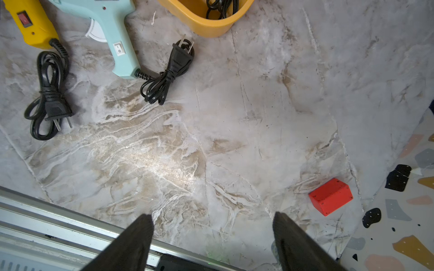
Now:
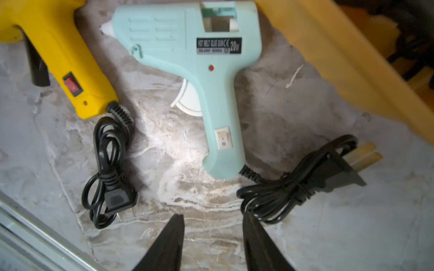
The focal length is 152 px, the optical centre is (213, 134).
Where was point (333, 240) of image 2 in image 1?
[210, 112]
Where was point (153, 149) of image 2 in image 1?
[81, 83]
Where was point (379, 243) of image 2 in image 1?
[232, 105]
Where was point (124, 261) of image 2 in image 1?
[77, 191]
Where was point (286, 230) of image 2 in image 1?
[183, 115]
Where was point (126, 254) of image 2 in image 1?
[78, 183]
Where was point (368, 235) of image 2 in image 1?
[225, 103]
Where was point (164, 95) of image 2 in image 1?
[80, 42]
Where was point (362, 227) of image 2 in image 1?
[220, 98]
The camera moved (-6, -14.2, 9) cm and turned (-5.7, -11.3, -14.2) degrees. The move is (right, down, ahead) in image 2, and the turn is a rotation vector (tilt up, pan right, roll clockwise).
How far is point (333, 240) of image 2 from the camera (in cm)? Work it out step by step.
In image 1: (210, 112)
Lens distortion: small, but non-square pixels can throw off triangulation
Estimated depth ≈ 14.1 cm
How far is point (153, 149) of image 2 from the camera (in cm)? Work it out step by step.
In image 1: (81, 83)
Lens distortion: small
With the camera's turn undone = (81, 83) rotated by (5.7, 11.3, 14.2) degrees = (138, 48)
Shift in y = 48 - 149 = -101 px
Pixels from centre = 48 - 134 = -86 px
Depth = (focal length × move down - pixels from centre × move ahead) / shift = (152 × (-14.2) - (-86) × 9) / (-101) = (-2158.4 - (-774)) / (-101) = -1384.4 / (-101) = 13.7 cm
